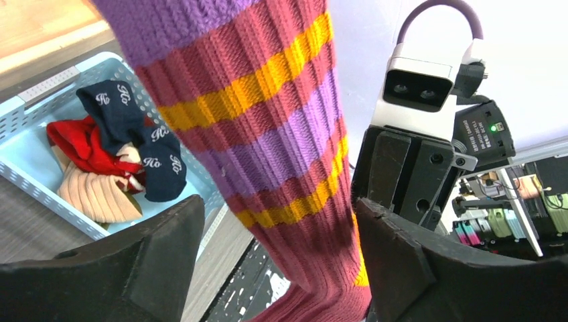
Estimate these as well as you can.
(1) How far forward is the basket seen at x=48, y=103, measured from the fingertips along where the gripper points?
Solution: 224 mm
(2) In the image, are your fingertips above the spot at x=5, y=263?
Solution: yes
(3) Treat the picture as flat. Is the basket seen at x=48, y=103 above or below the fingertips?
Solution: above
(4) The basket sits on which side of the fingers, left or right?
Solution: left
